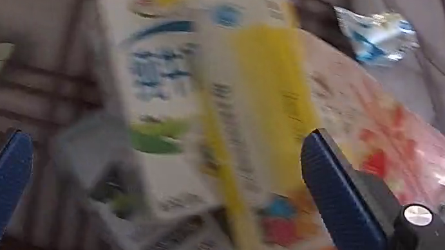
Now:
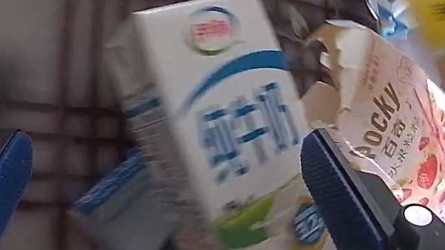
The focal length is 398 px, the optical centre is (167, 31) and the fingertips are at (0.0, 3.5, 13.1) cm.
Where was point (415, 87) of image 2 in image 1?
[352, 82]
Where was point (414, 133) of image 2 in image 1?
[352, 122]
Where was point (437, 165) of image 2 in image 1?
[388, 162]
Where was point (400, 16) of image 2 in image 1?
[378, 43]
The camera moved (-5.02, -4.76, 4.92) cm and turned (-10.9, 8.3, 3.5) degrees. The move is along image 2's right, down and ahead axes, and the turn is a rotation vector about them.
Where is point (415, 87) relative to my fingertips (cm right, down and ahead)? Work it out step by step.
Match in image 1: (352, 82)
Lens distortion: too large to triangulate
Estimated depth ~ 17.1 cm
Right of the camera ~ 12.5 cm
Down from the camera ~ 2.8 cm
From the fingertips = (right, down, depth) - fingertips = (12.5, 2.8, 17.1) - (0.0, 3.5, 13.1) = (12.5, -0.7, 4.0) cm
Is that point where the fingertips would close? no
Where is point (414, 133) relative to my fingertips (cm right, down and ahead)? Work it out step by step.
Match in image 1: (352, 122)
Lens distortion: too large to triangulate
Estimated depth ~ 16.6 cm
Right of the camera ~ 12.3 cm
Down from the camera ~ 5.1 cm
From the fingertips = (right, down, depth) - fingertips = (12.3, 5.1, 16.6) - (0.0, 3.5, 13.1) = (12.3, 1.6, 3.5) cm
Is that point where the fingertips would close? no
